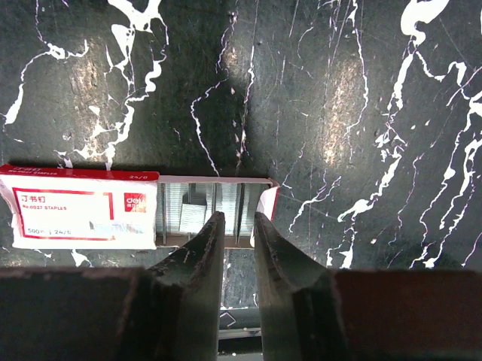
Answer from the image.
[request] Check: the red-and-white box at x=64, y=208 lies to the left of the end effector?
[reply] yes
